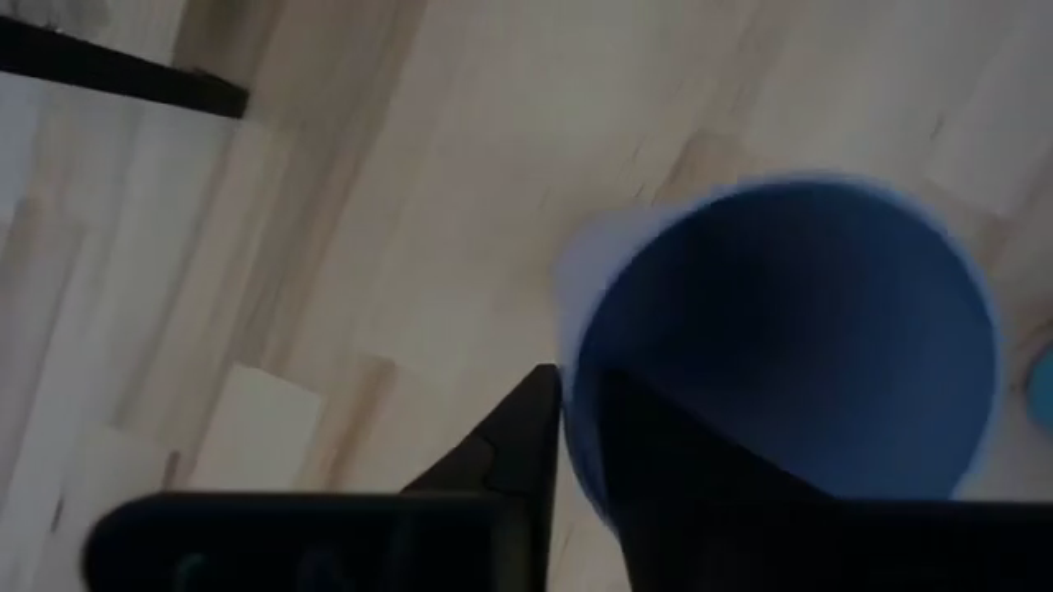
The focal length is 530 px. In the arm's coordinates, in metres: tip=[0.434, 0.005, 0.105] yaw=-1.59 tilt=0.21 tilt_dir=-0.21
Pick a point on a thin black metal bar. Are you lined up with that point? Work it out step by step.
Thin black metal bar: pixel (41, 55)
Where the gripper would land: (544, 308)
Gap right in the image ≈ -0.114 m
Gap up in the image ≈ 0.071 m
Image right, in the arm's axes = (cos(yaw), sin(yaw)) = (cos(-1.59), sin(-1.59)) = (-0.019, -1.000)
Image up, in the arm's axes = (-sin(yaw), cos(yaw)) = (1.000, -0.019)
Move = gap right × image right + gap up × image up = -0.114 × (-0.019, -1.000) + 0.071 × (1.000, -0.019) = (0.073, 0.113) m
Goal = tip + move = (0.434, 0.005) + (0.073, 0.113) = (0.507, 0.118) m
Distance to move = √(0.073² + 0.113²) = 0.135 m
Lined up (within 0.02 m)? 0.135 ≥ 0.02, so no
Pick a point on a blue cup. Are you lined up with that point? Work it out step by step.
Blue cup: pixel (783, 298)
Where the gripper would land: (544, 308)
Gap right in the image ≈ 0.066 m
Gap up in the image ≈ 0.013 m
Image right, in the arm's axes = (cos(yaw), sin(yaw)) = (cos(-1.59), sin(-1.59)) = (-0.019, -1.000)
Image up, in the arm's axes = (-sin(yaw), cos(yaw)) = (1.000, -0.019)
Move = gap right × image right + gap up × image up = 0.066 × (-0.019, -1.000) + 0.013 × (1.000, -0.019) = (0.012, -0.066) m
Goal = tip + move = (0.434, 0.005) + (0.012, -0.066) = (0.446, -0.061) m
Distance to move = √(0.012² + (-0.066)²) = 0.067 m
Lined up (within 0.02 m)? 0.067 ≥ 0.02, so no
